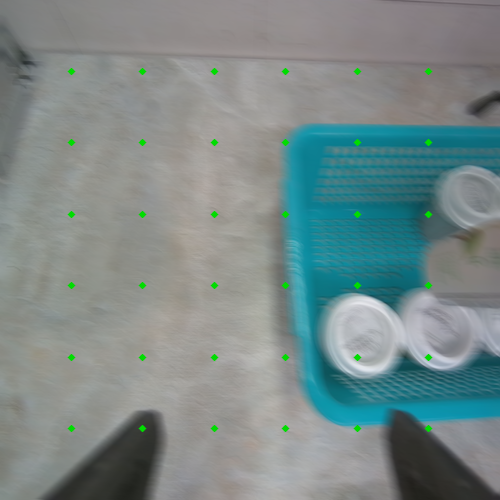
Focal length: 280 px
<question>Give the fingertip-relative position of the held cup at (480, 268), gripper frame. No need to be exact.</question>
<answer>Right: 134 millimeters / up: 0 millimeters / forward: 100 millimeters.</answer>
